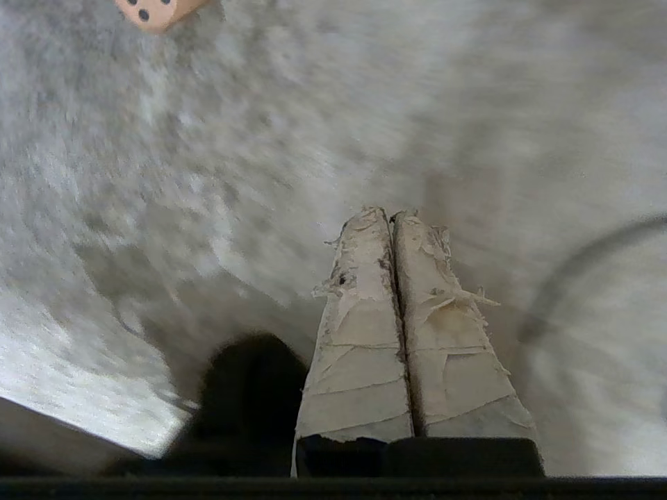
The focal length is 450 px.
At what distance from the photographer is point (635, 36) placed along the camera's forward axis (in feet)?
0.967

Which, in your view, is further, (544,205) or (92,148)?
(92,148)

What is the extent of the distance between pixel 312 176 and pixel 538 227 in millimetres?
210

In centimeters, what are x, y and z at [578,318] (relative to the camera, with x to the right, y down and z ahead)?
(25.2, 7.1, 44.8)

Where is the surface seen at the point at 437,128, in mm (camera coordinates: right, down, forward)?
(85, -99, 362)

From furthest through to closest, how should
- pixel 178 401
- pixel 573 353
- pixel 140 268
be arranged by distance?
1. pixel 178 401
2. pixel 140 268
3. pixel 573 353

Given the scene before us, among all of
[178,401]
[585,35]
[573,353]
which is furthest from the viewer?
[178,401]

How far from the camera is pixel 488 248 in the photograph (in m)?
0.420

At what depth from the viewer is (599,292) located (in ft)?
1.391

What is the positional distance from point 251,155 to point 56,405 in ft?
2.146

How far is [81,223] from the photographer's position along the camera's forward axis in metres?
0.507

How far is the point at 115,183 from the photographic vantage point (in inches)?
18.22

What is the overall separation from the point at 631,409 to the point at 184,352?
57.5cm

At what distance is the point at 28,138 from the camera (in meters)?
0.450

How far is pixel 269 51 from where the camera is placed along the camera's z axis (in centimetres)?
35.2

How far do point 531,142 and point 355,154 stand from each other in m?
0.145

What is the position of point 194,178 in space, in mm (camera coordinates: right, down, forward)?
(-135, -70, 440)

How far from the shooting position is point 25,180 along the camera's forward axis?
48.5cm

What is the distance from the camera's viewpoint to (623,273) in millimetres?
406

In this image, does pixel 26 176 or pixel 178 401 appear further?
pixel 178 401

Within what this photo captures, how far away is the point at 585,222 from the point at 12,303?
0.713 meters

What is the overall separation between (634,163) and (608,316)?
171mm

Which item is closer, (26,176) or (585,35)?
(585,35)
